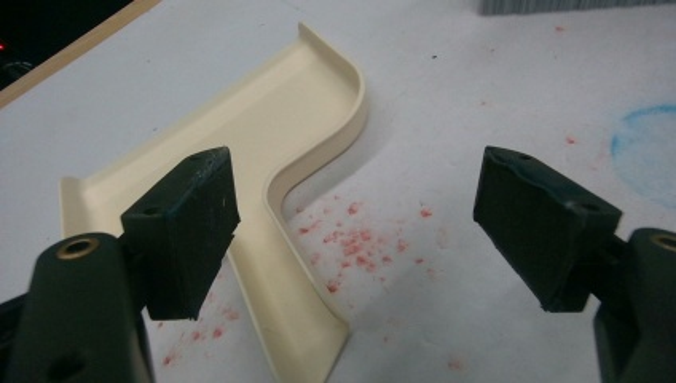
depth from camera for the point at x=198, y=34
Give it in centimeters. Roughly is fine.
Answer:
28 cm
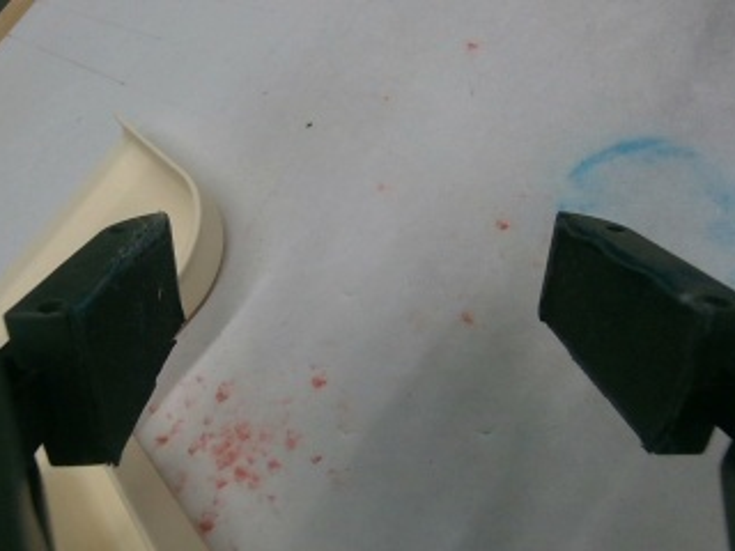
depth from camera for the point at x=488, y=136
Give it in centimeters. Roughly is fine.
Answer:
16 cm
